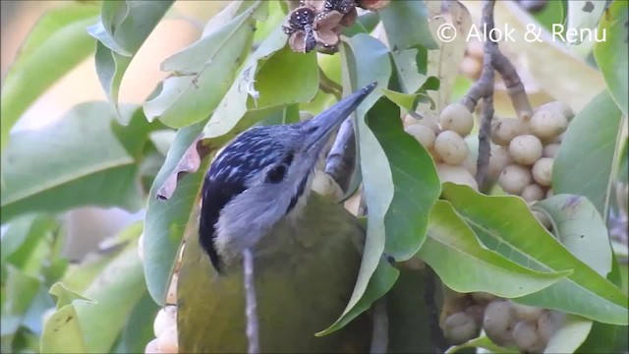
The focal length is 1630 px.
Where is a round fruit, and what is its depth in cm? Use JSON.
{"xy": [456, 175], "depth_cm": 65.8}
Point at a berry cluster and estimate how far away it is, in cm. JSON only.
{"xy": [529, 150], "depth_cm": 66.5}
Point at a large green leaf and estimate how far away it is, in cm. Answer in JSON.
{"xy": [373, 170], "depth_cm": 63.4}
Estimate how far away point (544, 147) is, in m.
0.682
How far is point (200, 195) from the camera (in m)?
0.697
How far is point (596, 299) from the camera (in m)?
0.620
